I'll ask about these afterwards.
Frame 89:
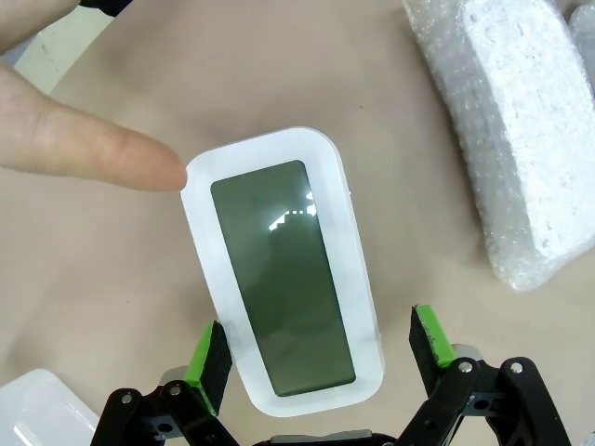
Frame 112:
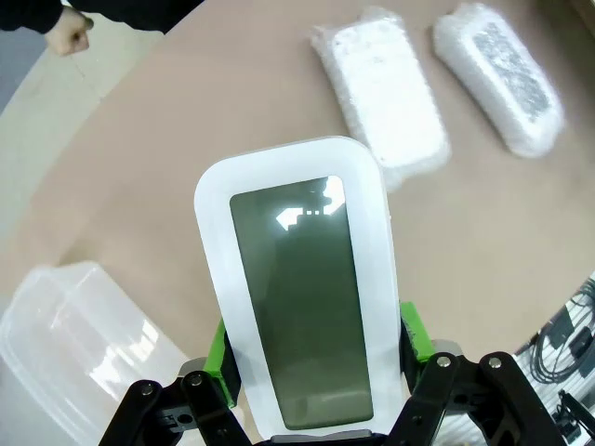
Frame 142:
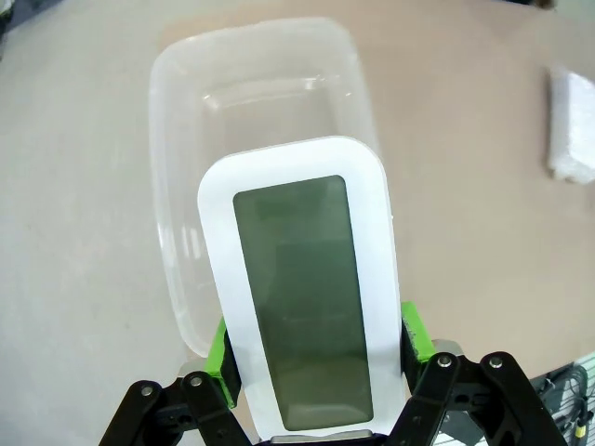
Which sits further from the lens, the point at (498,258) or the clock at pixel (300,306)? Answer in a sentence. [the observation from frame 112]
The point at (498,258) lies farther out.
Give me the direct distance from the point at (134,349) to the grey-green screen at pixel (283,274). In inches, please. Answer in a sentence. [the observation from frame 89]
It's about 5.4 in.
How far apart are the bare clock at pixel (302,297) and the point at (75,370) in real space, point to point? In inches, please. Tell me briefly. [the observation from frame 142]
Around 20.8 in.
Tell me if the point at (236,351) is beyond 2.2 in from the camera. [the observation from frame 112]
Yes
